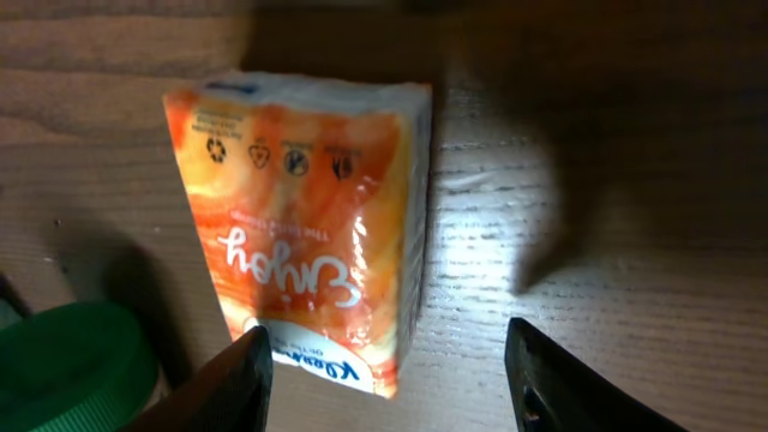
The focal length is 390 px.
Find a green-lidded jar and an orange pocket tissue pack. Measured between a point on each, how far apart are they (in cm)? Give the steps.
Green-lidded jar: at (81, 373), depth ~ 13.8 cm
Orange pocket tissue pack: at (303, 148), depth ~ 6.9 cm
Difference in the image plane ~ 11.6 cm
Depth difference = 13.8 - 6.9 = 6.9 cm
Distance = sqrt(difference in the image plane**2 + depth difference**2) = sqrt(11.6**2 + 6.9**2) = 13.5 cm
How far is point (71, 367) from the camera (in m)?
0.140
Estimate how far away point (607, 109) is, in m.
0.075
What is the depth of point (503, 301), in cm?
10.4
